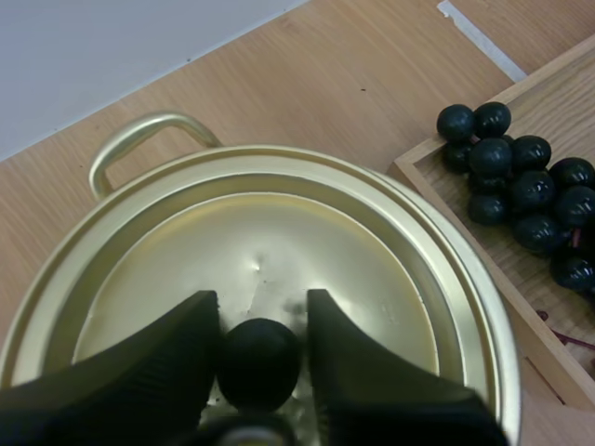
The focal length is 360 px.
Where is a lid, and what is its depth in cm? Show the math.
Pixel: (261, 225)
Edge pixels: (58, 248), (468, 275)
Apparent size = √((468 − 58)² + (275 − 248)²) = 411 px
True size ≈ 15.2 cm
Distance from the camera = focal length × true size / apparent size = 360 × 15.2 / 411 = 13.3 cm
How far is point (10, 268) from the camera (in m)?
0.206
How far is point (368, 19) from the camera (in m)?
0.267
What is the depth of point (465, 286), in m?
0.137
